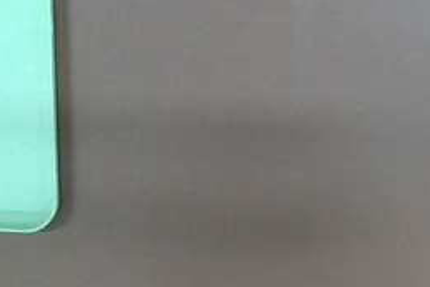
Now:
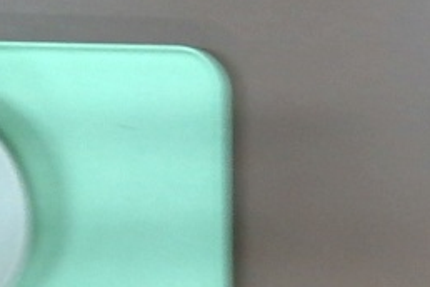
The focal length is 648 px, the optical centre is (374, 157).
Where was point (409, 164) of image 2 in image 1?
[204, 56]
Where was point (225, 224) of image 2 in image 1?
[56, 102]
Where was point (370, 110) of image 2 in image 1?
[172, 11]
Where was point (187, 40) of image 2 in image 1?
out of view
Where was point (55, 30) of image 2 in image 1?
out of view
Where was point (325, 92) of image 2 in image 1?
out of view
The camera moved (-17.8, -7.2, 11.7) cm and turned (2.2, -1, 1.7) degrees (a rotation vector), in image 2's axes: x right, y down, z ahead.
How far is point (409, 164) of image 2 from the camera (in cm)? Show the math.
Same point in image 1: (204, 56)
Lens distortion: small
Without the rotation = (204, 56) rotated by (-2.2, 1, -1.7) degrees = (214, 87)
Disparity in x = 214 − 409 = -195 px
Pixels from centre = 214 − 374 = -160 px
Depth = (focal length × move right − pixels from centre × move ahead) / disparity = (648 × (-17.8) − (-160) × 11.7) / (-195) = (-11534.4 − (-1872)) / (-195) = -9662.4 / (-195) = 49.6 cm
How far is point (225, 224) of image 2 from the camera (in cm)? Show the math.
Same point in image 1: (56, 102)
Lens distortion: small
Without the rotation = (56, 102) rotated by (-2.2, 1, -1.7) degrees = (69, 137)
Disparity in x = 69 − 225 = -156 px
Pixels from centre = 69 − 374 = -305 px
Depth = (focal length × move right − pixels from centre × move ahead) / disparity = (648 × (-17.8) − (-305) × 11.7) / (-156) = (-11534.4 − (-3568.5)) / (-156) = -7965.9 / (-156) = 51.1 cm
